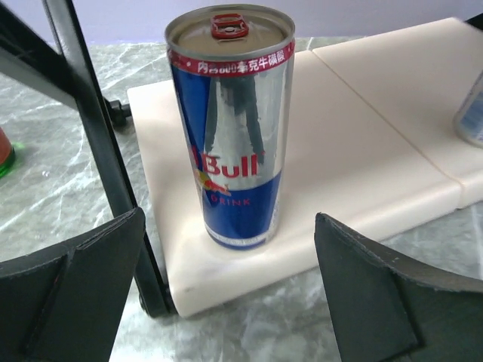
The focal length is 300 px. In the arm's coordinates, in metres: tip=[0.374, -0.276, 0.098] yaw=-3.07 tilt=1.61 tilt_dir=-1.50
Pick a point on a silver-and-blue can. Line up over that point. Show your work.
Silver-and-blue can: at (231, 128)
Spot straight below the gripper: (230, 268)
Error right in the image ~ 0.001 m
Error up in the image ~ 0.012 m
Image right, in the arm's axes = (cos(yaw), sin(yaw)) = (cos(-3.07), sin(-3.07)) = (-0.997, -0.072)
Image up, in the arm's axes = (-sin(yaw), cos(yaw)) = (0.072, -0.997)
Move = error right * image right + error up * image up = 0.001 * (-0.997, -0.072) + 0.012 * (0.072, -0.997) = (0.000, -0.012) m
Goal = tip + move = (0.374, -0.276) + (0.000, -0.012) = (0.374, -0.288) m
Length of the move = sqrt(0.000**2 + (-0.012)**2) = 0.012 m
Lined up before moving (within 0.02 m)? 0.012 < 0.02, so yes
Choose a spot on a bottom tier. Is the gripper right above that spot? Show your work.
Bottom tier: at (355, 143)
Spot straight below the gripper: (230, 268)
Error right in the image ~ 0.107 m
Error up in the image ~ 0.117 m
Image right, in the arm's axes = (cos(yaw), sin(yaw)) = (cos(-3.07), sin(-3.07)) = (-0.997, -0.072)
Image up, in the arm's axes = (-sin(yaw), cos(yaw)) = (0.072, -0.997)
Move = error right * image right + error up * image up = 0.107 * (-0.997, -0.072) + 0.117 * (0.072, -0.997) = (-0.098, -0.124) m
Goal = tip + move = (0.374, -0.276) + (-0.098, -0.124) = (0.276, -0.400) m
Length of the move = sqrt((-0.098)**2 + (-0.124)**2) = 0.158 m
Lined up (within 0.02 m)? 0.158 >= 0.02, so no
